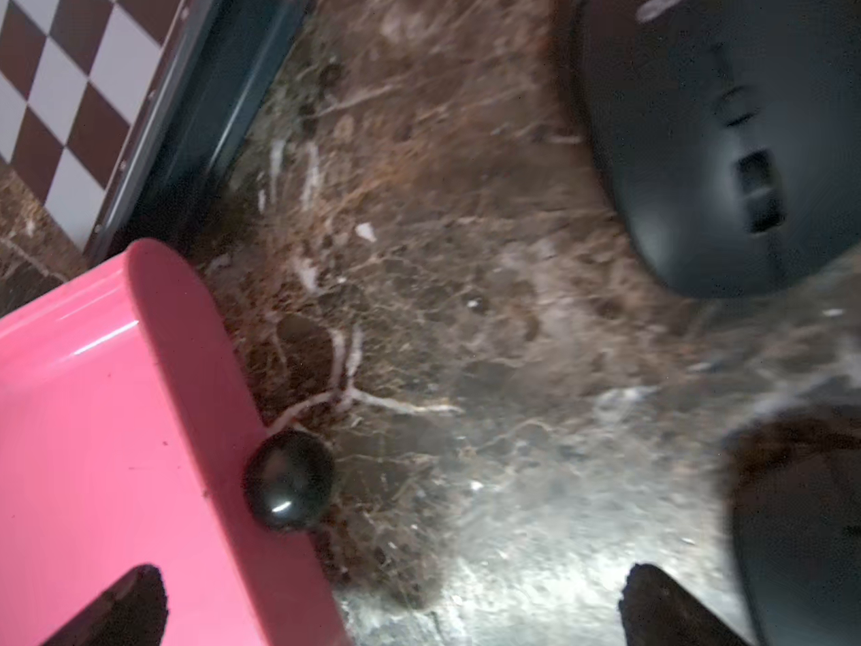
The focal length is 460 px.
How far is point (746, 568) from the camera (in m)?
0.121
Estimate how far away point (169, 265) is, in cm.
15.9
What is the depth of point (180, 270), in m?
0.165
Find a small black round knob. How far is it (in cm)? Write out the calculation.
Pixel: (288, 471)
Edges: (244, 480), (333, 480)
Apparent size = 333 - 244 = 89 px
Physical size ≈ 2.9 cm
Depth = focal length * physical size / apparent size = 460 * 2.9 / 89 = 15.0 cm
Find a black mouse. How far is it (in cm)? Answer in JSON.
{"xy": [729, 99], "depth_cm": 10.1}
